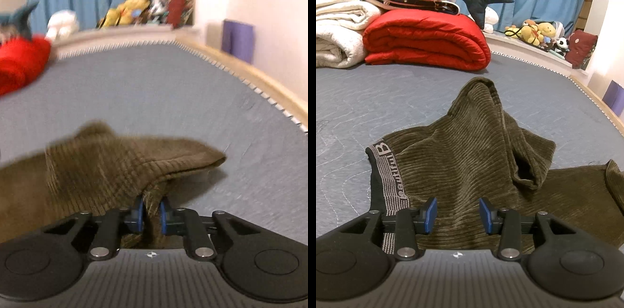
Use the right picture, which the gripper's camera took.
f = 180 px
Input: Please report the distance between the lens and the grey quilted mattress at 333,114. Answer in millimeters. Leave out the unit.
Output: 339
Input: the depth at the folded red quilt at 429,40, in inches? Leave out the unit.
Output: 21.8
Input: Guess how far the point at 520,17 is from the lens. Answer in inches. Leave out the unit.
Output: 48.7
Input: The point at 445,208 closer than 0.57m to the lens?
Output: yes
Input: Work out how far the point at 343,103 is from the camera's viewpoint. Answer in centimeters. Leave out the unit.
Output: 37.8
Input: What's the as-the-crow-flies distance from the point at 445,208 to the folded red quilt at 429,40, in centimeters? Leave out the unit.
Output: 61.0
